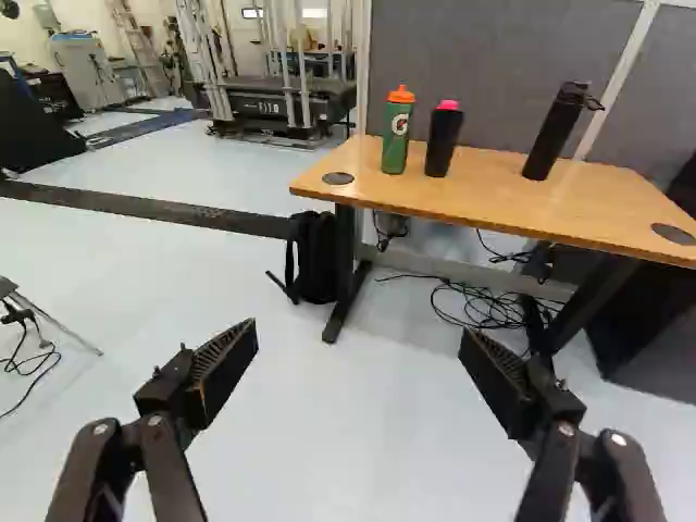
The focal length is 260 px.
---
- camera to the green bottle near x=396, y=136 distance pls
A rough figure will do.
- 713mm
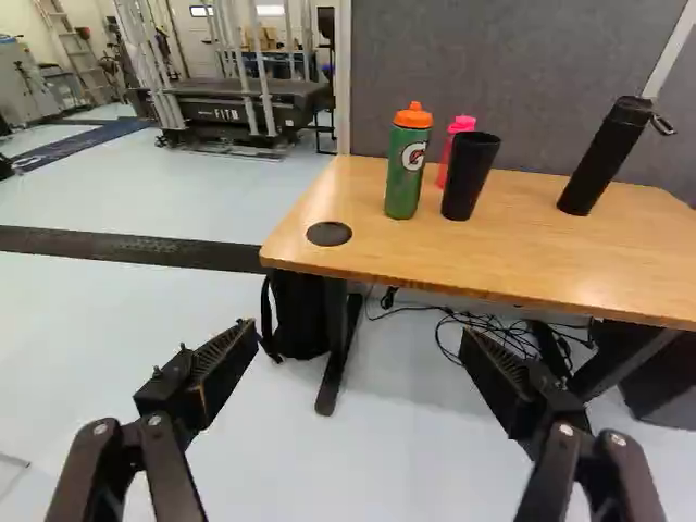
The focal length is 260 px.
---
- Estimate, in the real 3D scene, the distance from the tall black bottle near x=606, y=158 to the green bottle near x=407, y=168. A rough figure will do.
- 439mm
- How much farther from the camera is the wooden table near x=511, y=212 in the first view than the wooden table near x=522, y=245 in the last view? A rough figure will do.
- 103mm
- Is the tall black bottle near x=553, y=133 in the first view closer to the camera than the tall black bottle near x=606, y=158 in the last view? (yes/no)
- no
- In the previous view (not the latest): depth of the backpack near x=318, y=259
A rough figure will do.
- 1192mm
